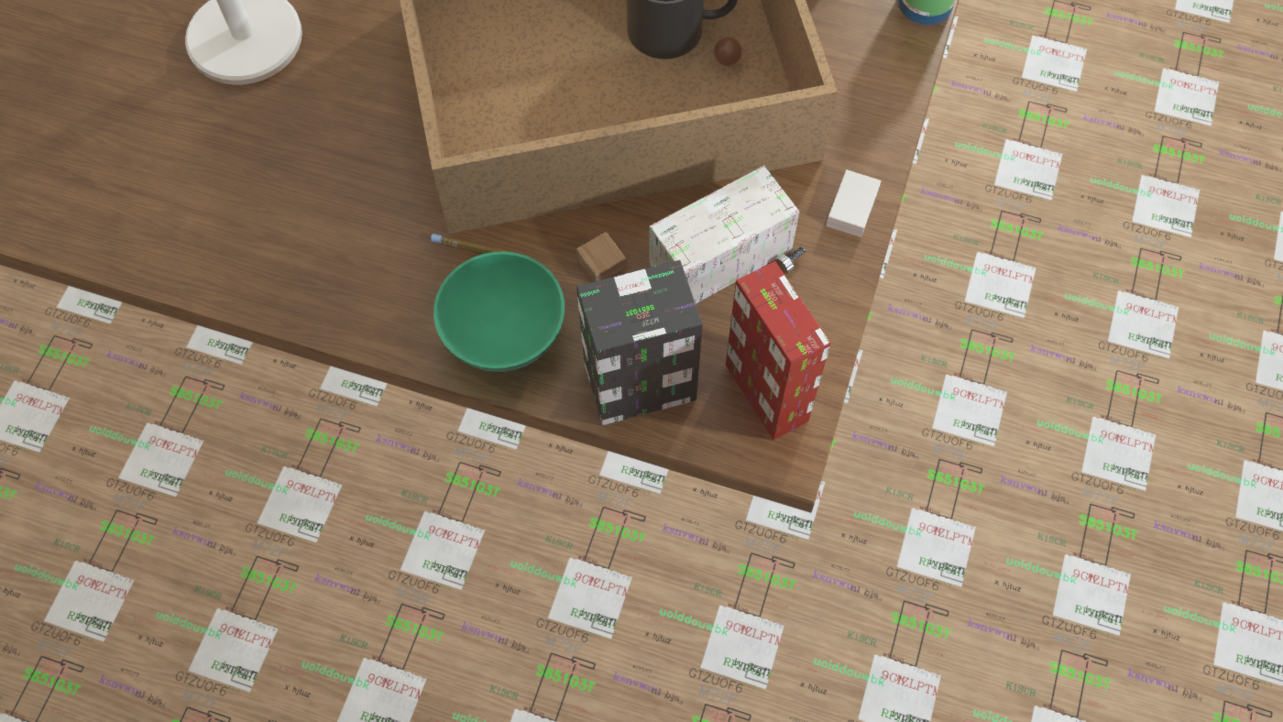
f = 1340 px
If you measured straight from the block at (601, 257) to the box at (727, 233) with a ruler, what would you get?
0.4 ft
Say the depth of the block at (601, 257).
4.4 ft
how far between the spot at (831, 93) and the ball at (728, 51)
0.6 ft
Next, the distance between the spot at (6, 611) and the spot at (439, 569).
2.2 ft
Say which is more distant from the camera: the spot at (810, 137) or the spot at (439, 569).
The spot at (439, 569)
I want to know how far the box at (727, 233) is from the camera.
4.2 ft
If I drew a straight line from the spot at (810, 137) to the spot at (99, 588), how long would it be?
4.4 ft
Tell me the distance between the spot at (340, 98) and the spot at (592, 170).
1.0 ft
